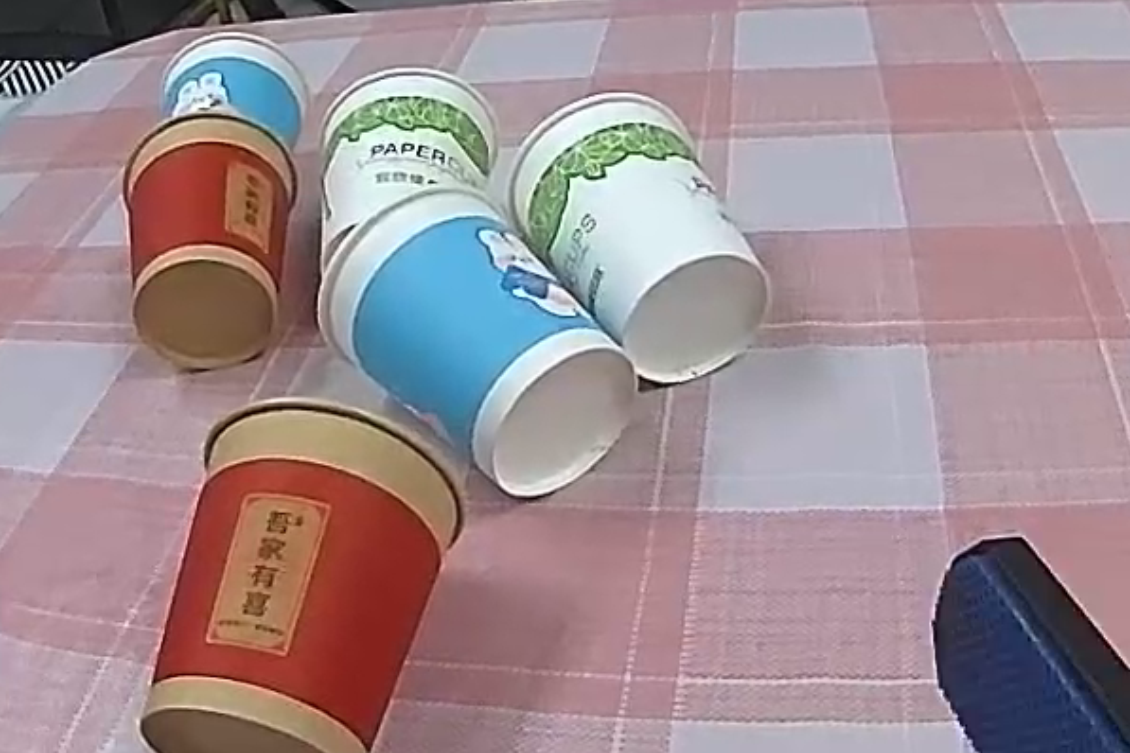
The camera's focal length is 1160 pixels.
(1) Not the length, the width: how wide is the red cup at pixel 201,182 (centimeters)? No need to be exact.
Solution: Probably around 6 cm.
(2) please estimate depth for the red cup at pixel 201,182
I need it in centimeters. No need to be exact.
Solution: About 45 cm.
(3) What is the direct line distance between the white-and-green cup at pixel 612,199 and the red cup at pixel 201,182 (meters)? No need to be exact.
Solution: I'd say 0.16 m.
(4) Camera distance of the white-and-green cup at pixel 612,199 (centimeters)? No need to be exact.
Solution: That's 38 cm.
